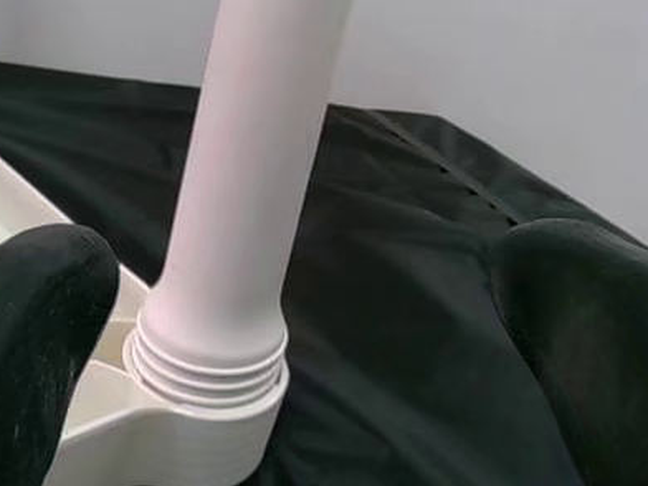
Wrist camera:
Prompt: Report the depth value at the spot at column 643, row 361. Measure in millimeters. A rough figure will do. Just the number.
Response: 74

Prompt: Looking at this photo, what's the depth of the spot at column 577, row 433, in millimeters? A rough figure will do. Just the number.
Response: 87

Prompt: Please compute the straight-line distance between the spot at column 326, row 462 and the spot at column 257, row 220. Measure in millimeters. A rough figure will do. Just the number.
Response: 105

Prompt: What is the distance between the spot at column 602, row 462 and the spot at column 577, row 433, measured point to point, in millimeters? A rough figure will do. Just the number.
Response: 6

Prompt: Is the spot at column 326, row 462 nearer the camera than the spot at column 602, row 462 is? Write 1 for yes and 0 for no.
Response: 0

